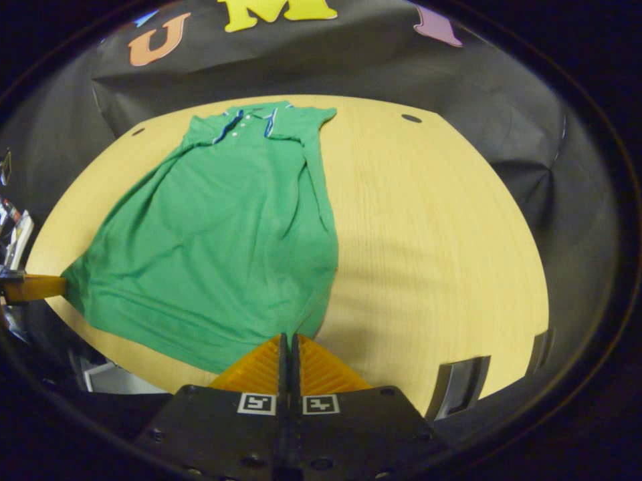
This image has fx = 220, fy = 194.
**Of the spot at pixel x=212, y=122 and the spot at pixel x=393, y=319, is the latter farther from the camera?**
nope

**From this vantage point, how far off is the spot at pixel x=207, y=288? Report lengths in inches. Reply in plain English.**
Somewhere near 6.8 inches.

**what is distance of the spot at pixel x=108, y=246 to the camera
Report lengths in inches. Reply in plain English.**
Roughly 7.3 inches.

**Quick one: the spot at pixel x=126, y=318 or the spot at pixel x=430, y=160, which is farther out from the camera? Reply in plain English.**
The spot at pixel x=430, y=160 is deeper.

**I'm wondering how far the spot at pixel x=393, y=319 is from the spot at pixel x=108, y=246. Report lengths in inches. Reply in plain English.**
My estimate is 13.8 inches.

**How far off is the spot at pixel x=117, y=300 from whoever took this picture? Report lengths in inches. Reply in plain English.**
Its depth is about 6.0 inches.

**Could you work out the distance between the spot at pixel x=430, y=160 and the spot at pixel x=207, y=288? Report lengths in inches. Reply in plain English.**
That's roughly 15.2 inches.

